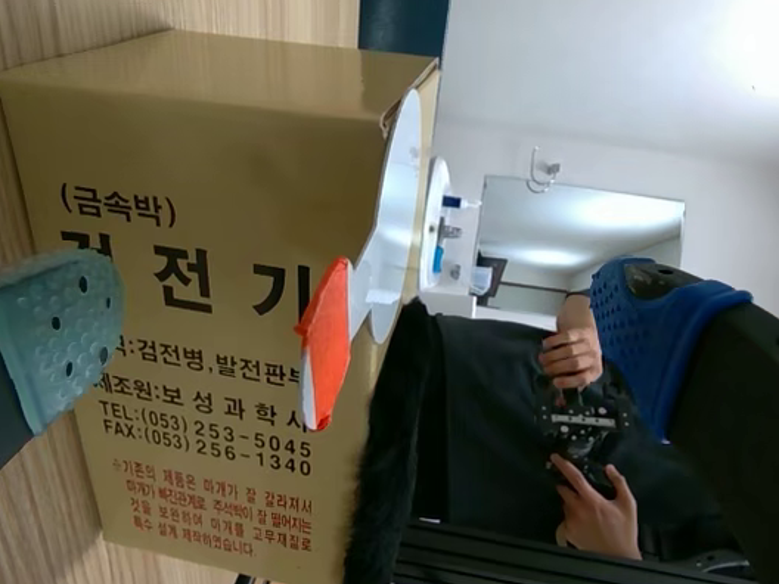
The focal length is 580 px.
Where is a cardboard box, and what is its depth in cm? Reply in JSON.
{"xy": [216, 161], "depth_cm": 14.0}
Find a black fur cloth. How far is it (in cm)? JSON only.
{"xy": [390, 456], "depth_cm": 17.3}
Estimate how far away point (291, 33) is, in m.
0.35
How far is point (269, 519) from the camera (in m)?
0.20
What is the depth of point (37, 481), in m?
0.18
